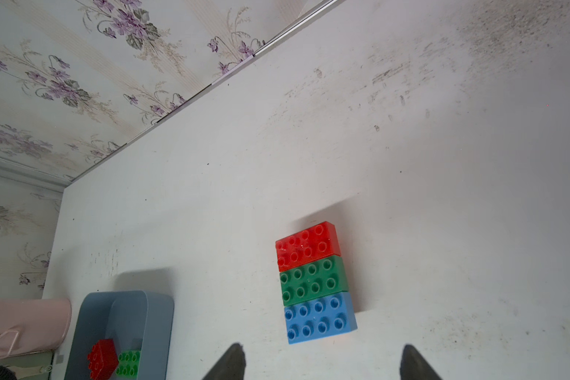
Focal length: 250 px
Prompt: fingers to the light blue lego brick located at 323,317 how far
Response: Around 13.1 centimetres

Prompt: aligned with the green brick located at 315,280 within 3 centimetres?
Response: Nope

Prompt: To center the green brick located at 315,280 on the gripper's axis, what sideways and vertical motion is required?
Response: Left: 0.2 centimetres / down: 6.6 centimetres

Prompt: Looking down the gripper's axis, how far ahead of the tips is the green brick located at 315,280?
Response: Around 12.1 centimetres

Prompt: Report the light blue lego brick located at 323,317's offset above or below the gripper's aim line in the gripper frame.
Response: Down: 8.6 centimetres

